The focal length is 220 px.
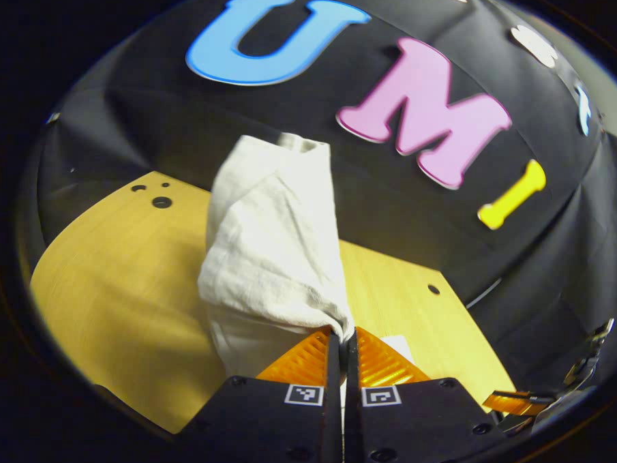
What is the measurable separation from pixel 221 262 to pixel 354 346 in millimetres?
105

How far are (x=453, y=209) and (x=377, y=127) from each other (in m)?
0.32

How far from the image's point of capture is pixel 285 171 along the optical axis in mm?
170

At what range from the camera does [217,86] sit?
0.33 meters

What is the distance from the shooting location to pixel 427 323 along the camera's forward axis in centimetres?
44.7

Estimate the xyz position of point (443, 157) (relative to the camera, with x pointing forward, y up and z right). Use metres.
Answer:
(0.389, 0.189, 0.291)

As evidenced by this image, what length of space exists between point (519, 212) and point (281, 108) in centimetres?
68.4

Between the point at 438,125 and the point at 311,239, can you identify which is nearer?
the point at 311,239

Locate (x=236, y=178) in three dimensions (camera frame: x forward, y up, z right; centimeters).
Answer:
(16.8, 4.9, -6.0)

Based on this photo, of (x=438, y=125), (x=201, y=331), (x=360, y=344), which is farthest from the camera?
(x=438, y=125)

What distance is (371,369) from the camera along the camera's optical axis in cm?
7.8

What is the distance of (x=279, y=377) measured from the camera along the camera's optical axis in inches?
3.10

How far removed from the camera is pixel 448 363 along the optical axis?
33.6 centimetres

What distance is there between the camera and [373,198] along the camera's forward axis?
49.9 centimetres

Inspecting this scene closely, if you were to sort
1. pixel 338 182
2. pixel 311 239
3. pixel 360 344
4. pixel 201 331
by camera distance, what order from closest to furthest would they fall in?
pixel 360 344 < pixel 311 239 < pixel 201 331 < pixel 338 182

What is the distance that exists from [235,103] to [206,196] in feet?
0.98

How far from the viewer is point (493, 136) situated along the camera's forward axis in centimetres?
32.2

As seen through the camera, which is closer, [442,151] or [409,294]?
[442,151]

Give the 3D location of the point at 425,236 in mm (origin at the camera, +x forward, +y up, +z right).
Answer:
(571, -18, 341)

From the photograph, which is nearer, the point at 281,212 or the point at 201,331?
the point at 281,212

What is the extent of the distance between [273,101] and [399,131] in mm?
260

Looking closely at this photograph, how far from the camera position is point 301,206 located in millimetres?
163

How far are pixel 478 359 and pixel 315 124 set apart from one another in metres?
0.80
